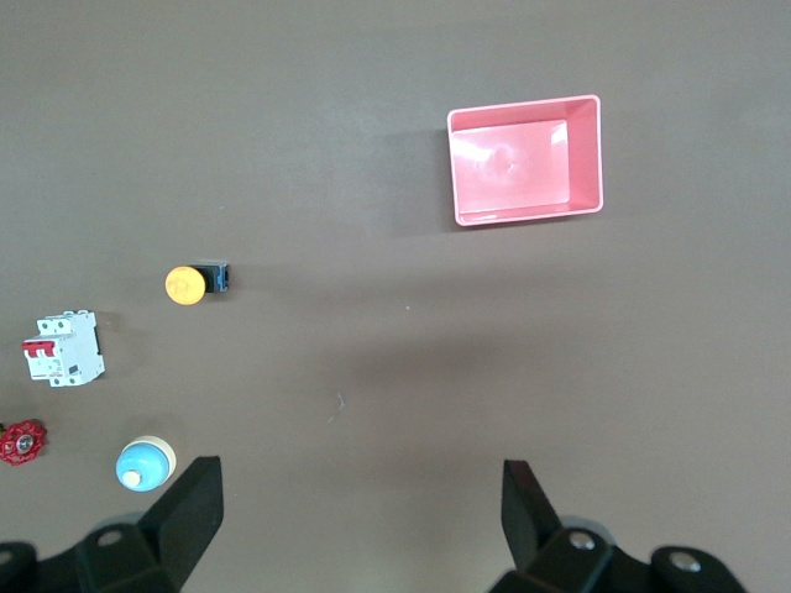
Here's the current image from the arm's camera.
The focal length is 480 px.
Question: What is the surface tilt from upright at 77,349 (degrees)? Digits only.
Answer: 1

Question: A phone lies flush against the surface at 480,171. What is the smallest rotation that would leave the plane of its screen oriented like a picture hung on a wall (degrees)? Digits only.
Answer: 89

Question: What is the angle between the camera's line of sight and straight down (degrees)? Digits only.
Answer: 11

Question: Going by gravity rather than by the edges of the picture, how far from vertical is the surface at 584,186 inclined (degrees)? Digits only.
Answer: 4

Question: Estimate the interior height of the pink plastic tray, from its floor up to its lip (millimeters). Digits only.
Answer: 65

